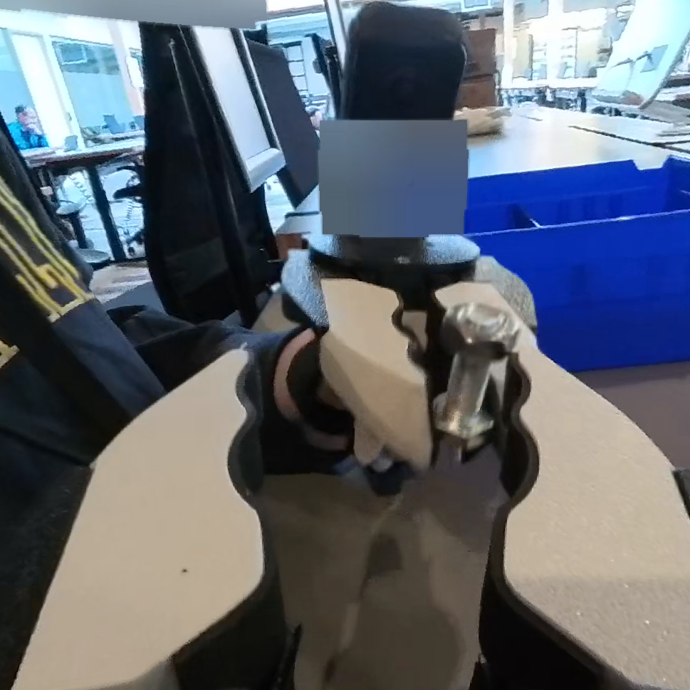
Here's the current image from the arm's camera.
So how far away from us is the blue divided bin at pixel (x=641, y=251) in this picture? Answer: The camera sees the blue divided bin at pixel (x=641, y=251) at a depth of 32.8cm.
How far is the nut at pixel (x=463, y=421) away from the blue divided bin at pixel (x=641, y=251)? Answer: A string stretched from the nut at pixel (x=463, y=421) to the blue divided bin at pixel (x=641, y=251) would measure 24.1cm.
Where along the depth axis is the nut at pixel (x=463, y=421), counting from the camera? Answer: The distance between the lens and the nut at pixel (x=463, y=421) is 14.8cm.
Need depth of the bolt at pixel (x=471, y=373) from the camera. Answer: The camera's distance to the bolt at pixel (x=471, y=373) comes out to 14.1cm.
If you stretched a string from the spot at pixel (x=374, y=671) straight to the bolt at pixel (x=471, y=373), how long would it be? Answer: The direct distance between the spot at pixel (x=374, y=671) and the bolt at pixel (x=471, y=373) works out to 12.2cm.
